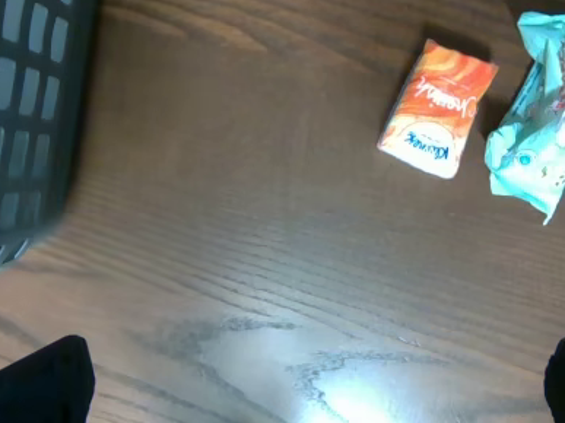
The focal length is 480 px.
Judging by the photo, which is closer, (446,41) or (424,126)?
(424,126)

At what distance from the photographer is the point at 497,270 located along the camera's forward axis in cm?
30.8

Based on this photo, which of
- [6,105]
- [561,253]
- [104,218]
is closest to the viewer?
[6,105]

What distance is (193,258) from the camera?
0.344 m

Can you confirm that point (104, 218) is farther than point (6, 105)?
Yes

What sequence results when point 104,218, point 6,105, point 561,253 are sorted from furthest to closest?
point 104,218 → point 561,253 → point 6,105

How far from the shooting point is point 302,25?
32.2cm

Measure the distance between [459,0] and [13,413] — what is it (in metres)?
0.326

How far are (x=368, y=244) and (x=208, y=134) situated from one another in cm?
13.6

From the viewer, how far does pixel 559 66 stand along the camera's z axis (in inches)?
10.25

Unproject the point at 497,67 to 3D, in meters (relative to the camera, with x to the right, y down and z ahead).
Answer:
(0.136, -0.091, 0.286)

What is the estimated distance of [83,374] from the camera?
9.8cm

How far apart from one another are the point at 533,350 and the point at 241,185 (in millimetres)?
227

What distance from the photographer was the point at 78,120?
0.353m

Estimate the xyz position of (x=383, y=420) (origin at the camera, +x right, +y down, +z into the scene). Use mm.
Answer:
(70, 145, 328)

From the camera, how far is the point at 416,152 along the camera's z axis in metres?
0.284

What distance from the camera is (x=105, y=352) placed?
1.181 feet

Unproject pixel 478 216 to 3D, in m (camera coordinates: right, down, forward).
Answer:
(0.131, 0.003, 0.309)

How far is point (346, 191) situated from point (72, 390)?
0.818ft

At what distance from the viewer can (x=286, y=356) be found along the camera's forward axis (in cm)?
33.7

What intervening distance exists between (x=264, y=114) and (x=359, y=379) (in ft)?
0.642

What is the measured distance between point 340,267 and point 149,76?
0.192 meters

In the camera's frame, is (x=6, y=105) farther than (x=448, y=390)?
No
